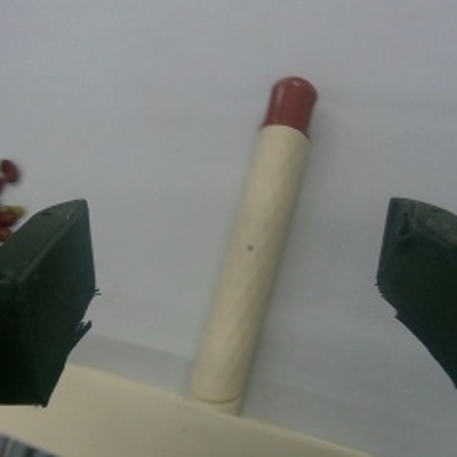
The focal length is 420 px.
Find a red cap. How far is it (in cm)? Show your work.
Position in the image: (292, 105)
Endpoints: (272, 98), (310, 108)
Size in the image = √((310 − 272)² + (108 − 98)²) = 39 px
Actual size ≈ 1.8 cm
Distance = focal length × actual size / size in the image = 420 × 1.8 / 39 = 19.4 cm
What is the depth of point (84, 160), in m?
0.219
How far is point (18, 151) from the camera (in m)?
0.232
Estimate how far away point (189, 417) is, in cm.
14.8
